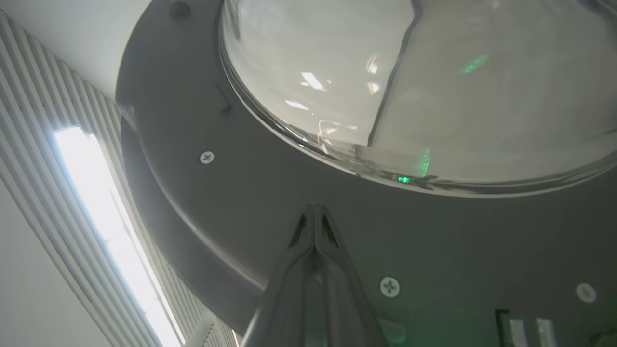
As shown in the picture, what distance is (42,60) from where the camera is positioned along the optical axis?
1.073m

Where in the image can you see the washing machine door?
[192, 203]
